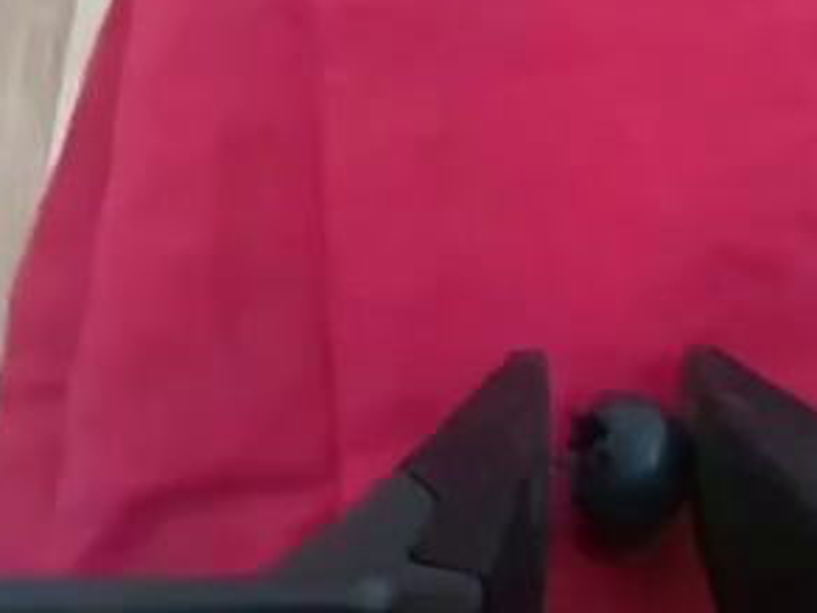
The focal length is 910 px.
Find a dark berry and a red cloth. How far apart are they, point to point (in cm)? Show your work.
Dark berry: pixel (616, 466), depth ≈ 9.8 cm
Red cloth: pixel (527, 85), depth ≈ 13.3 cm
Offset in the image plane ≈ 4.7 cm
Depth offset = 13.3 - 9.8 = 3.5 cm
Distance = √(offset in the image plane² + depth offset²) = √(4.7² + 3.5²) = 5.9 cm
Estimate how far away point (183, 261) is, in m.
0.119
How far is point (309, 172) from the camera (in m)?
0.126
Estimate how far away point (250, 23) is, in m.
0.138
